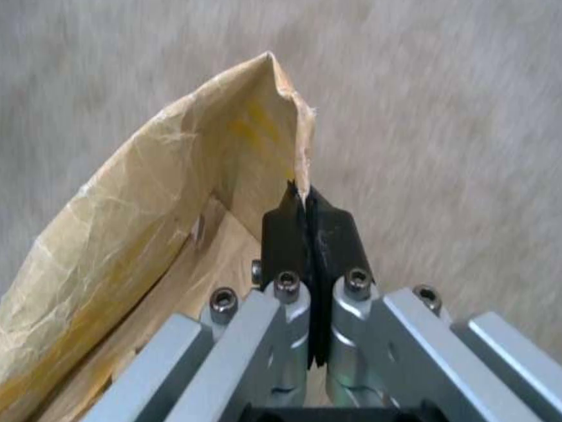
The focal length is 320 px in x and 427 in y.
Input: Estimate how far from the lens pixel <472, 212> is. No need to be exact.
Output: Approximately 0.32 meters.
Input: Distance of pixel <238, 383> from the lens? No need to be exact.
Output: 0.06 meters, roughly.
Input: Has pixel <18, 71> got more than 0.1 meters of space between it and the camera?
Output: yes
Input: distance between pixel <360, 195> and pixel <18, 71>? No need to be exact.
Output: Straight line: 0.39 meters.
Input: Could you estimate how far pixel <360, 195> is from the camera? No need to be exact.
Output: Approximately 0.32 meters.
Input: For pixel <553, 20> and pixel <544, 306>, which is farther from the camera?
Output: Pixel <553, 20> is farther.
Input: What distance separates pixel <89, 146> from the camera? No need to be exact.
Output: Roughly 0.31 meters from the viewpoint.
